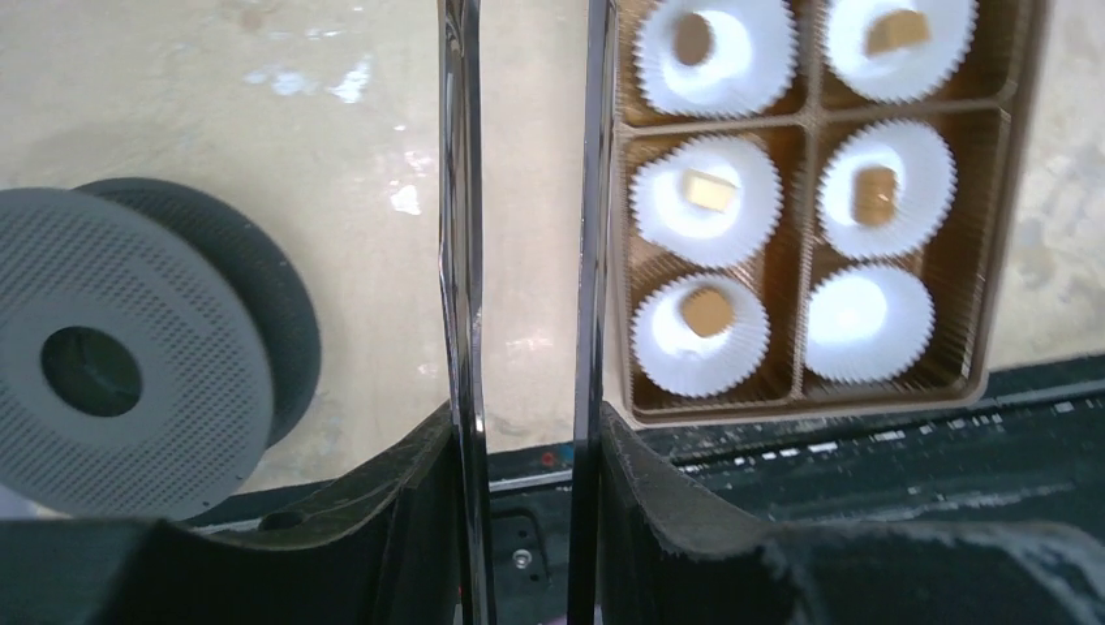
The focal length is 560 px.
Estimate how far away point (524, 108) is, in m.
0.32
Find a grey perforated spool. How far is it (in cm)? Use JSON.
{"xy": [102, 272], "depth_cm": 28.5}
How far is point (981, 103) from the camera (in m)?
0.27
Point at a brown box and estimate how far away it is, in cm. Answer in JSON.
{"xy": [980, 107], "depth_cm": 27.1}
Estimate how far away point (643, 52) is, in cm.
28.5
